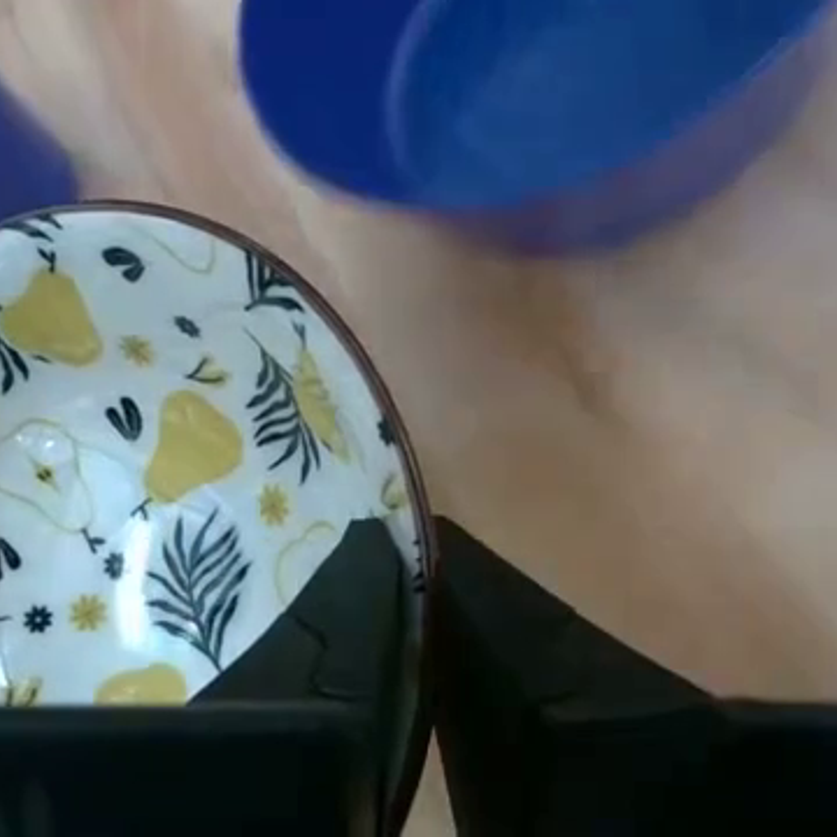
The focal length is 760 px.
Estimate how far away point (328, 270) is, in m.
0.191
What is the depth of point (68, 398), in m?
0.143
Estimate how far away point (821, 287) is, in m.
0.134
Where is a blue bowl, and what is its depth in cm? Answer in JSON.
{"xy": [538, 119], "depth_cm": 17.0}
